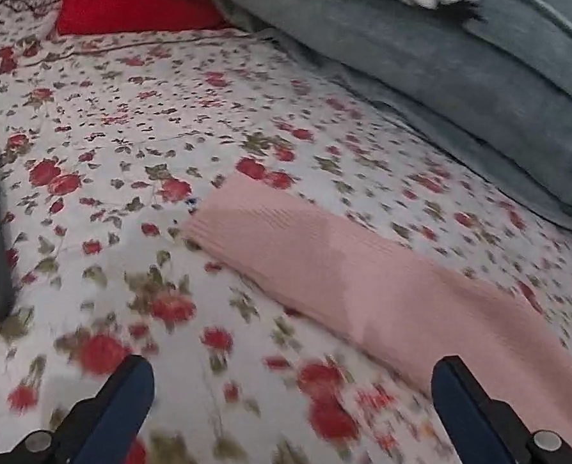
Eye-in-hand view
How much farther off is the spot at (562, 84) than the spot at (460, 316)?
(A) 19.3 centimeters
(B) 3.0 centimeters
(C) 10.4 centimeters
(D) 5.6 centimeters
(D)
How much farther off is the spot at (409, 20) than the spot at (350, 413)?
(A) 8.0 centimeters
(B) 16.2 centimeters
(B)
What's the depth of the spot at (209, 384) in this frame?
(A) 10.1 centimeters
(B) 4.7 centimeters
(C) 6.9 centimeters
(D) 14.8 centimeters
(D)
Estimate the camera's range to the spot at (185, 36).
(A) 86.0 centimeters
(B) 44.2 centimeters
(C) 22.7 centimeters
(B)
